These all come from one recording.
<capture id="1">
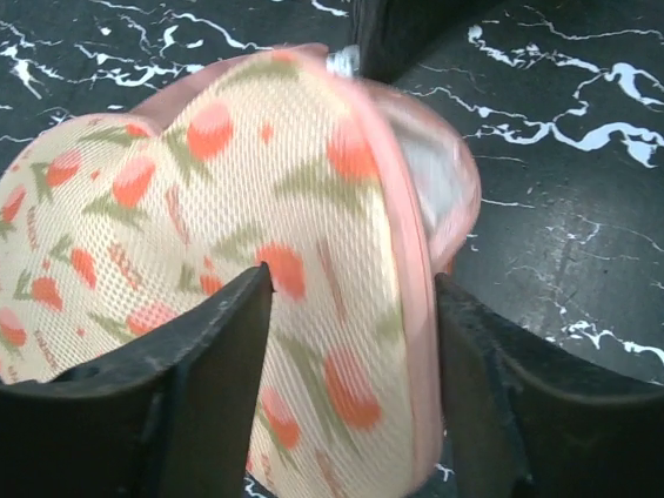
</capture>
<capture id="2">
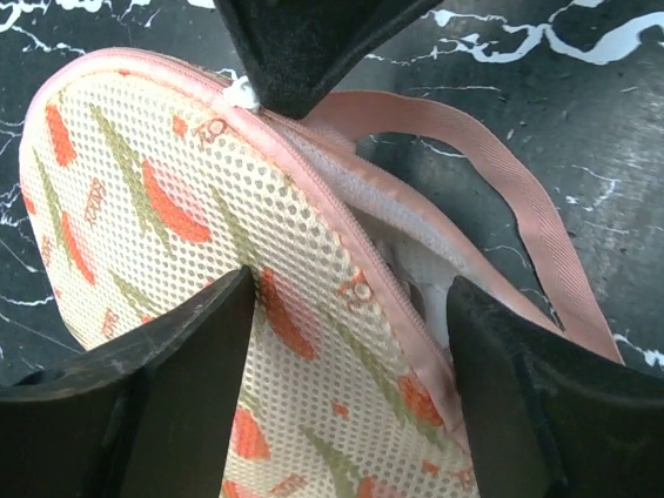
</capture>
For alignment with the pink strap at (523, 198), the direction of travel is right.
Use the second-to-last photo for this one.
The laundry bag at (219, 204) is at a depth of seven inches.
